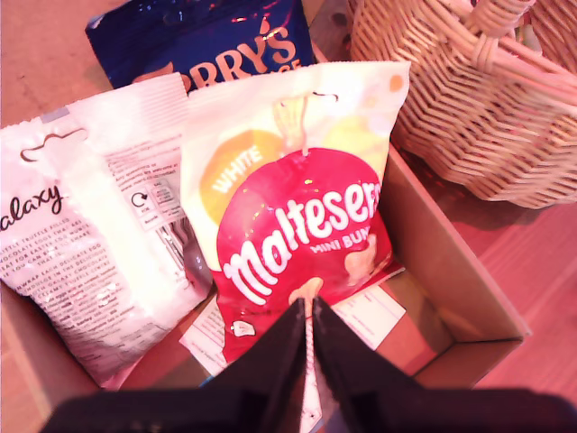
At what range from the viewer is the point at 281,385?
8.5 cm

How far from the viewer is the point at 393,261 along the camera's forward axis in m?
0.268

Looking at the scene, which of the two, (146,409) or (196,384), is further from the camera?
(196,384)

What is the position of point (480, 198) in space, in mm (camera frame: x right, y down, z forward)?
(126, -16, 278)

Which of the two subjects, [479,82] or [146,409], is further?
[479,82]

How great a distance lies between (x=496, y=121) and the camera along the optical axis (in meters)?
0.218

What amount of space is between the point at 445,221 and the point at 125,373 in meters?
0.192

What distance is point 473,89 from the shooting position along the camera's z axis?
0.684 ft

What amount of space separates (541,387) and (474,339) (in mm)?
68

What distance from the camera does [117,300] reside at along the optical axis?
191 mm

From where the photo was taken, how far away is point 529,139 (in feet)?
0.723

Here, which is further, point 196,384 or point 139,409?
point 196,384

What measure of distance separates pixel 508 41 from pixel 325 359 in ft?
0.561

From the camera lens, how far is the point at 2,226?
0.557ft

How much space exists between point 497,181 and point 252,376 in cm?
22.7

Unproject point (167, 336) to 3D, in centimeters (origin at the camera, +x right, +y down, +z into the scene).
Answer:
(-7.4, 6.6, 23.7)

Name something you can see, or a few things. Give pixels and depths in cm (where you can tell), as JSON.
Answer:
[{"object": "cardboard box", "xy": [468, 316], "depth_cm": 23.6}, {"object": "dark blue bag", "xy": [208, 41]}, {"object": "silver-white Galaxy bag", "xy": [91, 270]}]

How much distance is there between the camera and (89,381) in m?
0.209
